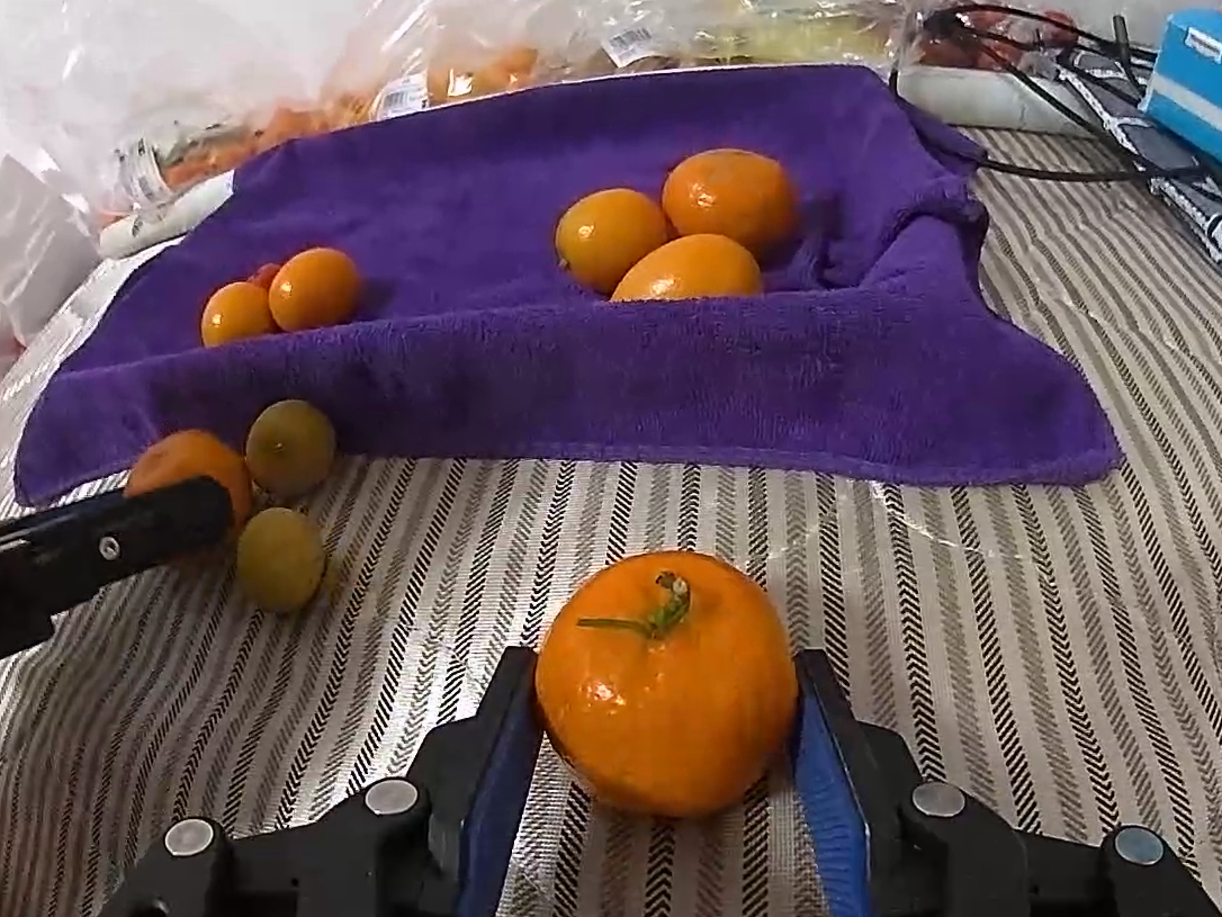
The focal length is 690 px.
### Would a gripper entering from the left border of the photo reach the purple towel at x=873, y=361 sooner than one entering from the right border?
no

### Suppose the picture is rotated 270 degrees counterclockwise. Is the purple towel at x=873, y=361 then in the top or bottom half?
bottom

